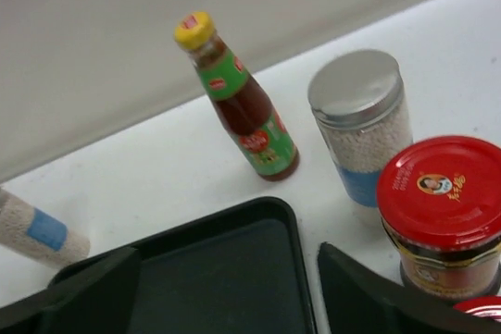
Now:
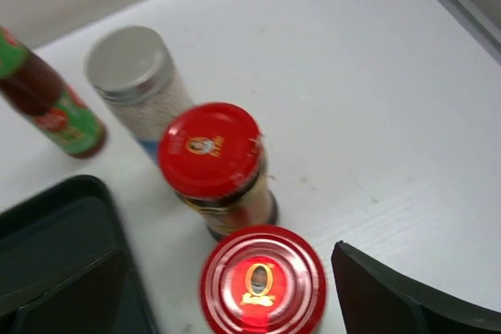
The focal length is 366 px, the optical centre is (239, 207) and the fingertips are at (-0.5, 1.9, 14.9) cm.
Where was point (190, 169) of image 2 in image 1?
[415, 210]
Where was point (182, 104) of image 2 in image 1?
[403, 134]
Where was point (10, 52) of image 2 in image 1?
[235, 76]
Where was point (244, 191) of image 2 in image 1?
[484, 247]
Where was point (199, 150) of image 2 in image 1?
[432, 189]
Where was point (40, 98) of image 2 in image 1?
[250, 120]
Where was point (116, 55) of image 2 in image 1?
[342, 79]
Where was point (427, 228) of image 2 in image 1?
out of view
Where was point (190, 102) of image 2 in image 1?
[410, 133]
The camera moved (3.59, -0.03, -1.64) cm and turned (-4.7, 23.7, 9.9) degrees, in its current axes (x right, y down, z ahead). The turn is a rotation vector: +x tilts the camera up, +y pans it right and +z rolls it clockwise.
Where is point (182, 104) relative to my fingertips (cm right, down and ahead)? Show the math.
Same point in image 1: (403, 134)
Lens distortion: small
Without the rotation = (403, 134) rotated by (4.7, -23.7, -9.9) degrees = (228, 96)
Shift in x = 228 - 182 = 46 px
Pixels from centre = 228 - 239 = -11 px
Depth = (focal length · move right - pixels from centre · move ahead) / shift = (366 · 3.59 - (-11) · (-1.64)) / 46 = (1313.94 - 18.04) / 46 = 1295.9 / 46 = 28.2 cm
Right of the camera = (x - centre x) · depth / focal length = (182 - 239) · 28.2 / 366 = -4.4 cm
Down from the camera = (y - centre y) · depth / focal length = (104 - 207) · 28.2 / 366 = -7.9 cm
Offset = (right, down, depth) - fingertips = (-4.4, -7.9, 28.2) - (-0.5, 1.9, 14.9) = (-3.9, -9.8, 13.3) cm
If I closed now, would that point be between the fingertips? no
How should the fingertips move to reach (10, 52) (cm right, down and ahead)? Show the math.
Same point in image 1: (235, 76)
Lens distortion: small, but the point shifts too little to triangulate reliably
Depth by eye ≈ 28.5 cm
Right of the camera ≈ -18.1 cm
Down from the camera ≈ -12.3 cm
Offset = (right, down, depth) - fingertips = (-18.1, -12.3, 28.5) - (-0.5, 1.9, 14.9) = (-17.6, -14.2, 13.6) cm
If I closed now, would that point be between the fingertips? no
